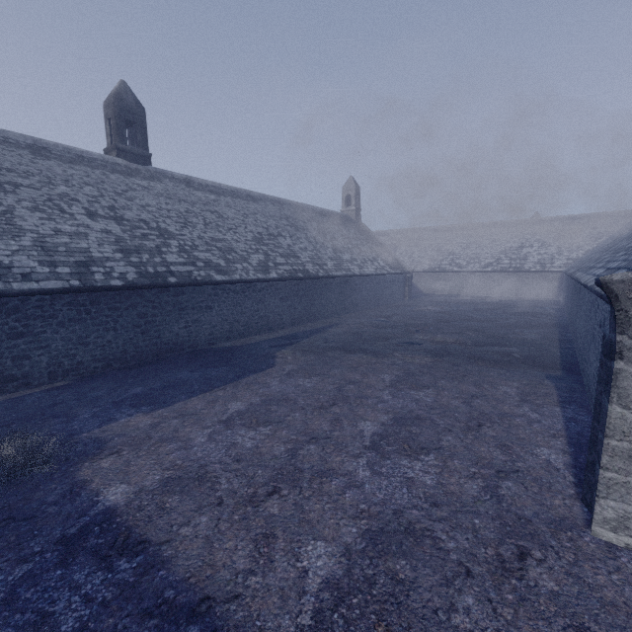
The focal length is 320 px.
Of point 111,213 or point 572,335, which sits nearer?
point 111,213

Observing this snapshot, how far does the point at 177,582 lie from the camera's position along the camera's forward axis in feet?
11.5

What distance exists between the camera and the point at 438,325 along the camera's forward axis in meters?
18.6

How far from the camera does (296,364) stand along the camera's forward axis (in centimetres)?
1130

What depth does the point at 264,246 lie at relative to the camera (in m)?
18.7

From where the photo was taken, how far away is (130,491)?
16.2 feet

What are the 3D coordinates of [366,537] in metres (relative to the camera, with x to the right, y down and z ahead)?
(0.65, 2.85, 4.06)

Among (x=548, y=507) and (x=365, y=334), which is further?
(x=365, y=334)

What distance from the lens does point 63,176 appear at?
13242mm

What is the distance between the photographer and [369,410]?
25.1 ft

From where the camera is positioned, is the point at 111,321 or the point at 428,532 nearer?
the point at 428,532

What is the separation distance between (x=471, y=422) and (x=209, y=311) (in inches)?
433

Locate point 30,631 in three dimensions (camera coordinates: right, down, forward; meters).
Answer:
(-2.75, 3.04, 3.04)

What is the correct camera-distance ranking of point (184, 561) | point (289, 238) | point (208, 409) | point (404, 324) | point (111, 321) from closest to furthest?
point (184, 561) < point (208, 409) < point (111, 321) < point (404, 324) < point (289, 238)

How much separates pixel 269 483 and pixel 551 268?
125 ft

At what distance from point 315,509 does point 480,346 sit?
460 inches

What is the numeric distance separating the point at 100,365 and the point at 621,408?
12.9m

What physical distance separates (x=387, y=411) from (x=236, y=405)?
12.3 feet

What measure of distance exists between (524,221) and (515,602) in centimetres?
4497

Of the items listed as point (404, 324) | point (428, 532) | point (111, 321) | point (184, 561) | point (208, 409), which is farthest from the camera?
point (404, 324)

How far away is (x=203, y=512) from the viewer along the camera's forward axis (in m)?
4.51

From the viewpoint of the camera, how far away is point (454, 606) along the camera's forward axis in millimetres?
3225

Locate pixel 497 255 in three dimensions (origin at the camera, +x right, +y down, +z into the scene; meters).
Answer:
(21.24, -7.12, 37.03)
